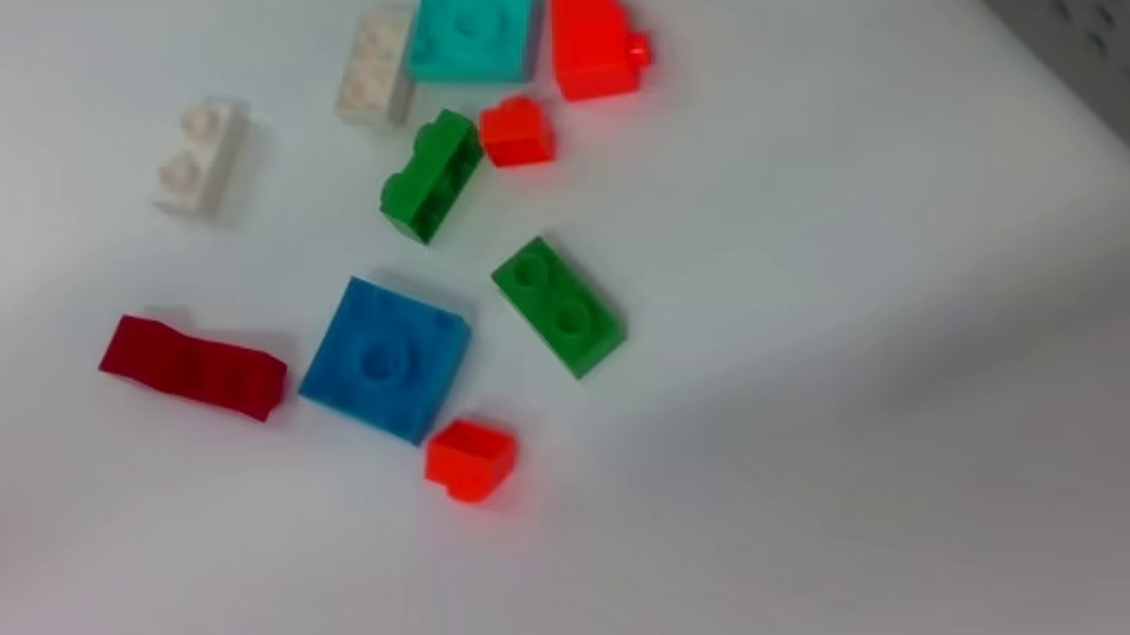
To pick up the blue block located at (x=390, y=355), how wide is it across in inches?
1.3
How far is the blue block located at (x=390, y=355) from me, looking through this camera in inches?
12.1
